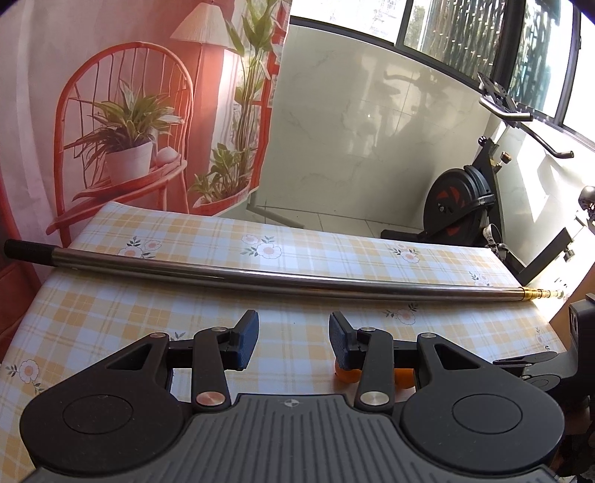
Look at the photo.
### Tell me which of the spot at pixel (383, 215) and the spot at pixel (228, 348) sits nearer to the lens. Answer in a sentence.
Of the spot at pixel (383, 215) and the spot at pixel (228, 348), the one in front from the camera's view is the spot at pixel (228, 348).

### From where the camera sits, does the spot at pixel (314, 299) lie nearer than the spot at pixel (221, 33)? (Y/N)
Y

### Find the distance between the spot at pixel (258, 235) and the camera. Answer in a sentence.
From the lens, the spot at pixel (258, 235) is about 45.8 cm away.

### When you look at this picture and think about how far things are from the camera, which would you say is nearer, the spot at pixel (304, 315) or the spot at pixel (302, 268)? Answer in a sentence.
Between the spot at pixel (304, 315) and the spot at pixel (302, 268), the lens is nearest to the spot at pixel (304, 315).

